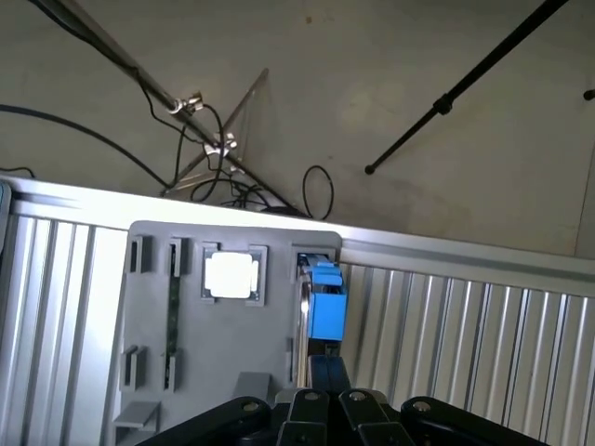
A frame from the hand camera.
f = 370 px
> What distance separates the spot at pixel (150, 428) from the camera? No need to be exact.
About 345 mm.
> Which of the square silver chip at (230, 276) and the disk at (325, 302) is the camera farther from?
The square silver chip.
> How far away does the memory stick at (173, 315) sit from the point where this was shot? No need to be exact.
About 347 mm.
> Say the depth of the tray at (224, 344). No need to be exact.
About 357 mm.
> From this vantage point, how far off is the spot at pixel (416, 81)? No need to be exact.
About 1208 mm.
